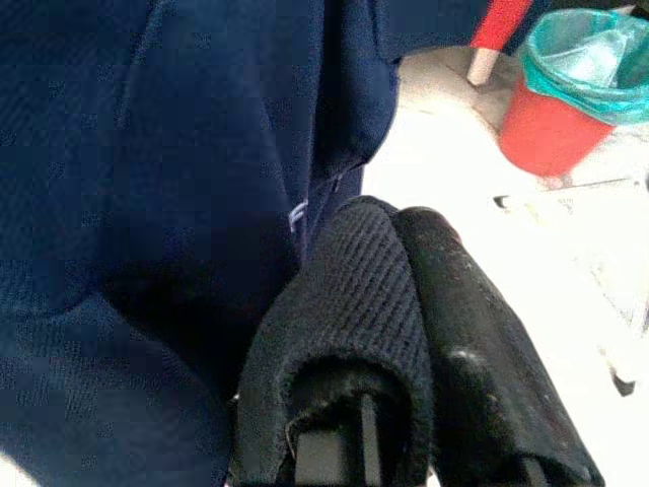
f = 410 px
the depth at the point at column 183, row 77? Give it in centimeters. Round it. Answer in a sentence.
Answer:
From where the picture was taken, the point at column 183, row 77 is about 7 centimeters away.
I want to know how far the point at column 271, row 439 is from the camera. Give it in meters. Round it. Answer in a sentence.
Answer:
The camera sees the point at column 271, row 439 at a depth of 0.06 meters.
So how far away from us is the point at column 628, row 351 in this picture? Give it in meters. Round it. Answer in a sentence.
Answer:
From the lens, the point at column 628, row 351 is about 0.76 meters away.
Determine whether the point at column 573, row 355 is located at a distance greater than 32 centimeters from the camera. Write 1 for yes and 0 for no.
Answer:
1
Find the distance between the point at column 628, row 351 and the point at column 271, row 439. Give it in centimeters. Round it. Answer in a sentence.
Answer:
Between the point at column 628, row 351 and the point at column 271, row 439, the distance is 91 centimeters.
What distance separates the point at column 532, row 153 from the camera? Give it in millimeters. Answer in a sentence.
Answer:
In camera coordinates, the point at column 532, row 153 has a depth of 904 millimeters.
